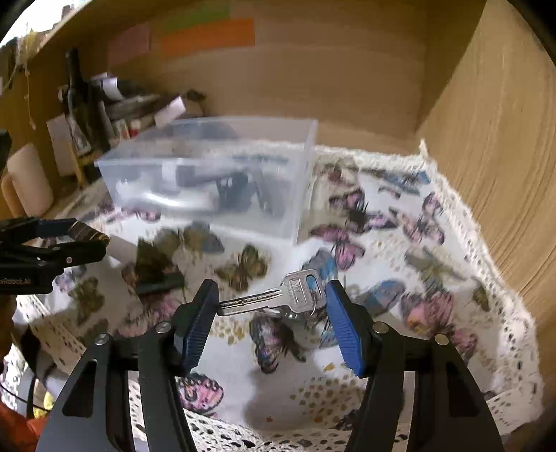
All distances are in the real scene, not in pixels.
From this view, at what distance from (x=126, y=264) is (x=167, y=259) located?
0.158 feet

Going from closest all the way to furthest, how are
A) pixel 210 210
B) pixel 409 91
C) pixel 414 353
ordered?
pixel 414 353, pixel 210 210, pixel 409 91

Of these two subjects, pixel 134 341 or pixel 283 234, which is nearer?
pixel 134 341

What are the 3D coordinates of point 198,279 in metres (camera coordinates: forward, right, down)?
(0.167, -0.065, 0.043)

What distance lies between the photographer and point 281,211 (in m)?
0.18

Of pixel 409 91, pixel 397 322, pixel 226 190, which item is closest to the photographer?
pixel 397 322

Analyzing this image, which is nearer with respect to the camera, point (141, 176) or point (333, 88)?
point (141, 176)

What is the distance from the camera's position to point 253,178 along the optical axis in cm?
16.9

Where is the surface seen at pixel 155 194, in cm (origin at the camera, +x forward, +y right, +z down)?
(21.2, -13.3, -3.5)

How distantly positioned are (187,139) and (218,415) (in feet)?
1.25

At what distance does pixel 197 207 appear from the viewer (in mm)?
208

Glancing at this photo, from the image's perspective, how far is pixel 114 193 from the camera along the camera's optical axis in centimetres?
22.9

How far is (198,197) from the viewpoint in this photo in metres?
0.20

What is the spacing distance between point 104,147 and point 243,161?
35.4 cm

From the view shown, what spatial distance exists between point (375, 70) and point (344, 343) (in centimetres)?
41.5

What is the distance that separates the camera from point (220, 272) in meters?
0.17

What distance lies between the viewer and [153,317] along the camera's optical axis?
137 millimetres

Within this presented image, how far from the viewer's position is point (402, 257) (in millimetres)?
163

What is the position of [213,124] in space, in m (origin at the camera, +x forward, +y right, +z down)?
(0.303, -0.097, -0.157)

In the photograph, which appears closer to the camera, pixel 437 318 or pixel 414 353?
pixel 414 353

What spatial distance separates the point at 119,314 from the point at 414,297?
0.23 m

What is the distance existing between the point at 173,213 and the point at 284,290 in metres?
0.17

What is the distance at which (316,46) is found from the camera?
0.29 meters
